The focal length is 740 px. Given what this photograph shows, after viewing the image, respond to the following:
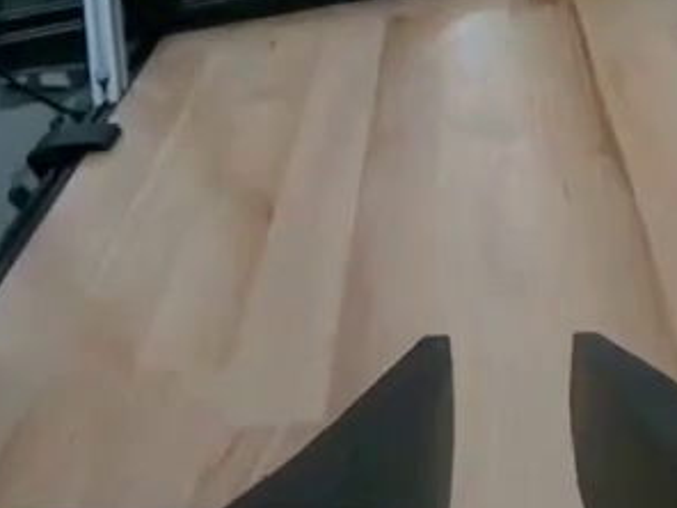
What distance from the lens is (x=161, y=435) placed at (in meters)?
0.309

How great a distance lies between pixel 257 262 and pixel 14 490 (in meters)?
0.140

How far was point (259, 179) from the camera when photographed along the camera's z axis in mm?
433

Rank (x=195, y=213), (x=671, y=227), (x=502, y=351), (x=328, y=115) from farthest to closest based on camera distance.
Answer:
(x=328, y=115) → (x=195, y=213) → (x=671, y=227) → (x=502, y=351)

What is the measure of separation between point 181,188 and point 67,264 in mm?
74

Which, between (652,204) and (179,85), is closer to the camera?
(652,204)

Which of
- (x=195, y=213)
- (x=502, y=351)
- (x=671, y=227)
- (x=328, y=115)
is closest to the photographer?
(x=502, y=351)

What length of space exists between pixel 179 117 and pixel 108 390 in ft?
0.776

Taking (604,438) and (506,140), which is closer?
(604,438)

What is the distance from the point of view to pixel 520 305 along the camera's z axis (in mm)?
305

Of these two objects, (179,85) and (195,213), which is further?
(179,85)

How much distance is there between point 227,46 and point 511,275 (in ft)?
1.181

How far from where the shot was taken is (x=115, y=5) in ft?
1.917

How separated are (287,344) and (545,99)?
212 millimetres

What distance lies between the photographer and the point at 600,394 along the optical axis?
0.287 feet

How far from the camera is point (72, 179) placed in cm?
49.4

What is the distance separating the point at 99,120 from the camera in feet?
1.796

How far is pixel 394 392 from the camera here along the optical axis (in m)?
0.084

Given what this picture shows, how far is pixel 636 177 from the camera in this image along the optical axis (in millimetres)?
344

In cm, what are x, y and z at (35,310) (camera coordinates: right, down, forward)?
(-15.0, 2.8, 39.8)

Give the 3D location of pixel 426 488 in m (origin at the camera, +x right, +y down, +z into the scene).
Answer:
(0.008, 0.022, 0.069)

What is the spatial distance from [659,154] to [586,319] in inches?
4.58

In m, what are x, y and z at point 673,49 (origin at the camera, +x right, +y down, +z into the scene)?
(0.203, -0.124, 0.422)
